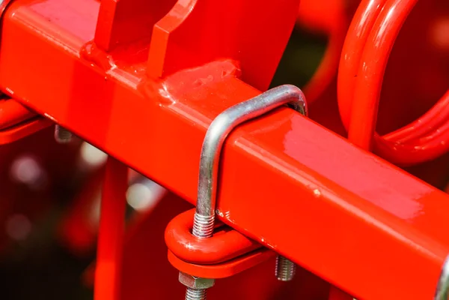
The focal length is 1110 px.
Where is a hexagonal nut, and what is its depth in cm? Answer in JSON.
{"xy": [195, 281], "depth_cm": 68.4}
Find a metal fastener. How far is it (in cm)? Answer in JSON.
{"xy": [214, 158], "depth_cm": 66.7}
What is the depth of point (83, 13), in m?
0.79
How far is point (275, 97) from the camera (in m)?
0.69
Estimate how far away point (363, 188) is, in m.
0.65
